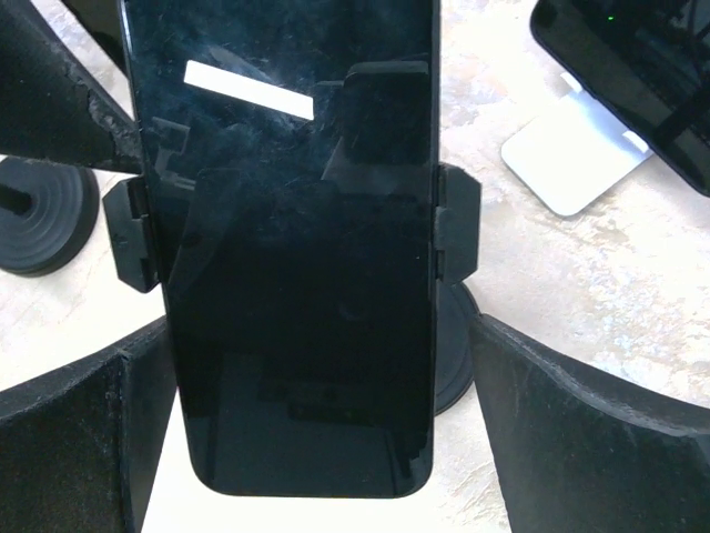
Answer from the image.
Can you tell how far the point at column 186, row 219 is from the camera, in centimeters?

~11.4 cm

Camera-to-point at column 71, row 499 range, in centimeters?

~8.2 cm

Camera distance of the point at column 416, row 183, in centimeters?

~11.1 cm

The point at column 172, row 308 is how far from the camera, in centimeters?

~12.0 cm

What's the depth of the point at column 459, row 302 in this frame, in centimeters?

~31.2 cm

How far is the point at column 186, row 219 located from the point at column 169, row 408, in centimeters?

~5.6 cm

